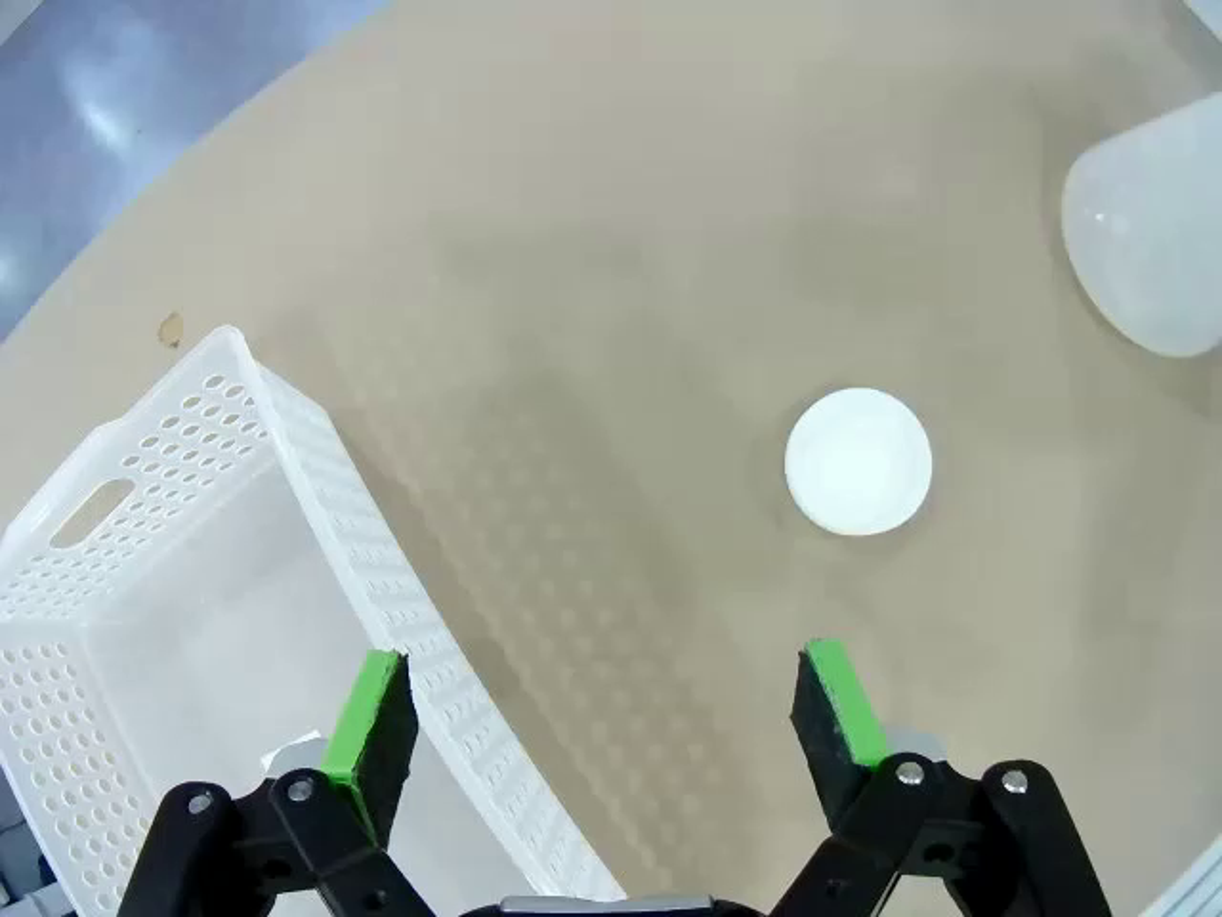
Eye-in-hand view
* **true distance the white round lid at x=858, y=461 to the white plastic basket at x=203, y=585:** 27.8 centimeters
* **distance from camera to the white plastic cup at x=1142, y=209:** 21.4 centimeters
